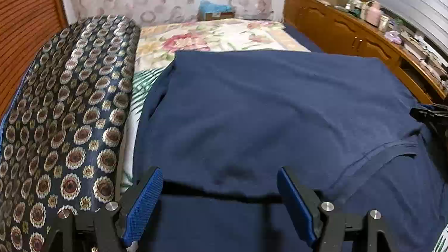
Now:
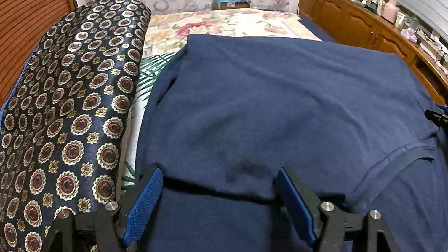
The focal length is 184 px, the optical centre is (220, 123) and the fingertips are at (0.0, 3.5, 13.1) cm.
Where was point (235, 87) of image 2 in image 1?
[221, 100]
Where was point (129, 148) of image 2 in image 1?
[126, 156]
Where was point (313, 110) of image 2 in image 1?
[292, 118]
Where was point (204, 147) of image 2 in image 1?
[194, 155]
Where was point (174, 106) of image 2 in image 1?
[165, 119]
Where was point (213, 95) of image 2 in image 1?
[201, 108]
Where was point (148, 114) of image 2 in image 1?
[141, 126]
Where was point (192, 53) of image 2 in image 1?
[180, 69]
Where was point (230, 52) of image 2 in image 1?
[215, 67]
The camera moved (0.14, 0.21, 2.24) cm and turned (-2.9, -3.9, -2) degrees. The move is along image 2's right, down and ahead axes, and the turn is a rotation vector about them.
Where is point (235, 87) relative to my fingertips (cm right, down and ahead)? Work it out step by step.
In image 1: (221, 100)
Lens distortion: small
Without the rotation = (221, 100) rotated by (2.9, 3.9, 2) degrees = (235, 91)
Shift in y = 91 - 87 = 4 px, too small to triangulate
Depth by eye ≈ 15.5 cm
Right of the camera = (x - centre x) · depth / focal length = (235 - 220) · 15.5 / 184 = 1.3 cm
Down from the camera = (y - centre y) · depth / focal length = (87 - 123) · 15.5 / 184 = -3.0 cm
Offset = (right, down, depth) - fingertips = (1.3, -3.0, 15.5) - (0.0, 3.5, 13.1) = (1.3, -6.5, 2.4) cm
Would the fingertips close on that exact spot? no
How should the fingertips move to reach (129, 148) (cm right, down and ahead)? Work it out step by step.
In image 1: (126, 156)
Lens distortion: too large to triangulate
Depth by eye ≈ 13.7 cm
Right of the camera ≈ -7.5 cm
Down from the camera ≈ 2.0 cm
Offset = (right, down, depth) - fingertips = (-7.5, 2.0, 13.7) - (0.0, 3.5, 13.1) = (-7.5, -1.5, 0.6) cm
Would the fingertips close on that exact spot? no
